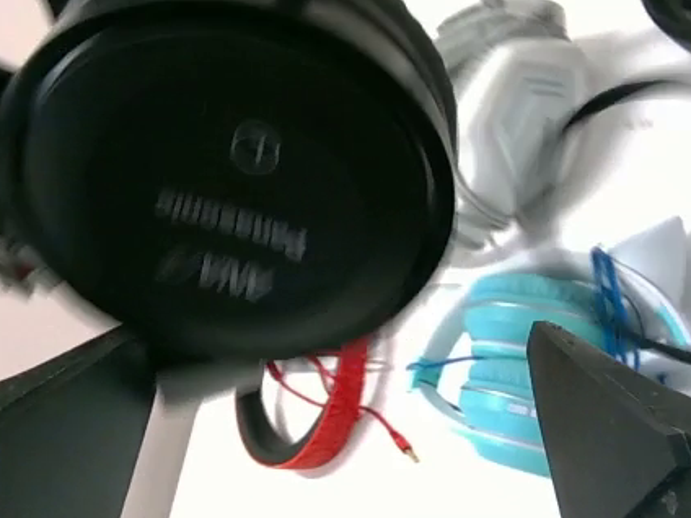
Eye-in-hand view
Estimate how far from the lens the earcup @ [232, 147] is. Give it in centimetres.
Estimated at 10.1 cm.
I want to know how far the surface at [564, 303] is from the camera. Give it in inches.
The camera is 12.9 in from the surface at [564, 303].
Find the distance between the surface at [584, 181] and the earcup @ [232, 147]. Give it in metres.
It's about 0.373 m.
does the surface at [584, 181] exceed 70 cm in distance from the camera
no
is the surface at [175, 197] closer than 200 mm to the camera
yes
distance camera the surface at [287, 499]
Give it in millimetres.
Somewhere near 557 mm.
